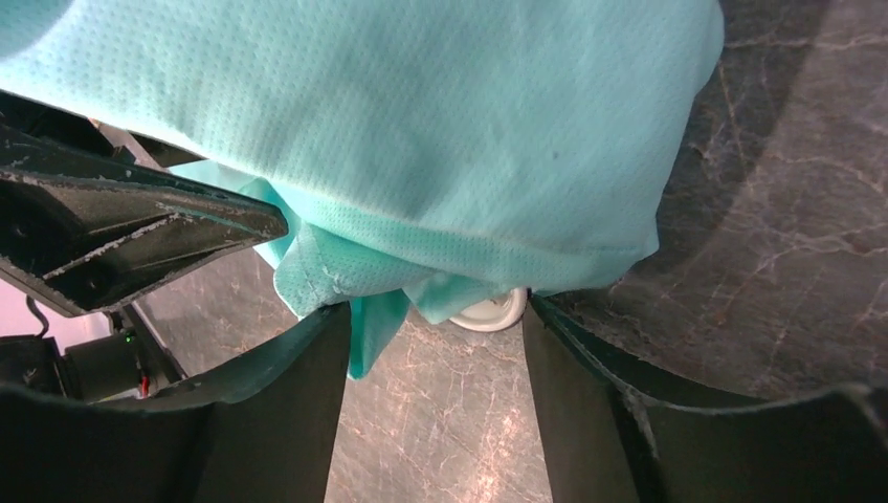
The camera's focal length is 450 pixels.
The garment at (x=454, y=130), left or right of the fingertips, and how much?
right: 0.4 cm
What's the distance from my viewpoint to the garment?
8.9 cm
